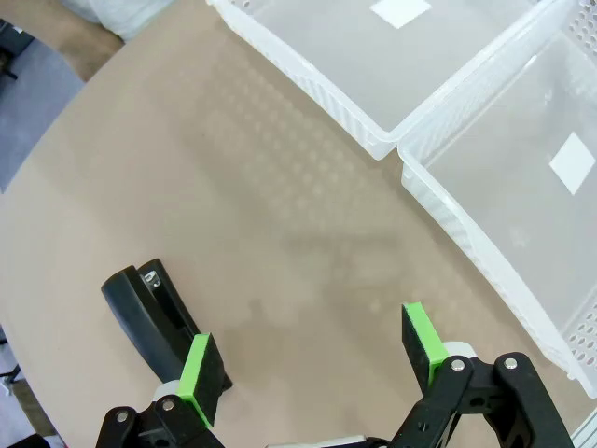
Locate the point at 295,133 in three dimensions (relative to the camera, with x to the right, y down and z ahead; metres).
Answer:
(-0.003, -0.075, 0.259)

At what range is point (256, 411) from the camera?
0.24 meters

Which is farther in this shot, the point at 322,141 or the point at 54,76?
the point at 54,76

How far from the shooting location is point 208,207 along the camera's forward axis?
0.26 meters

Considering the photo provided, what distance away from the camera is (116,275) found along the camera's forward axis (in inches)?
8.33

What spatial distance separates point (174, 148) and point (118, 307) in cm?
14.1

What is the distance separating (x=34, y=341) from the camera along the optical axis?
0.28 m

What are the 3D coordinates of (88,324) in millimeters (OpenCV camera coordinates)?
(-199, 90, 269)

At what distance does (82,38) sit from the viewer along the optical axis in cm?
34.0

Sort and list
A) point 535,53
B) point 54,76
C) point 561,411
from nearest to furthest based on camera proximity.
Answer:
point 561,411 < point 535,53 < point 54,76

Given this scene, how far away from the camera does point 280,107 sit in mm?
263

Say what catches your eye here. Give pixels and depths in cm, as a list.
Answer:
- stapler [148, 314]: 21.0 cm

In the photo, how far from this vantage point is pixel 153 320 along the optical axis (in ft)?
0.69

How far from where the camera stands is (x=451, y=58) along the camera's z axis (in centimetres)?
24.5

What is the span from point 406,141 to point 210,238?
0.534ft

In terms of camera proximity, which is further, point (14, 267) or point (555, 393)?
point (14, 267)

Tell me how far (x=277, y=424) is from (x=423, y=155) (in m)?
0.23

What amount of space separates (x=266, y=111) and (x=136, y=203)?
137 mm
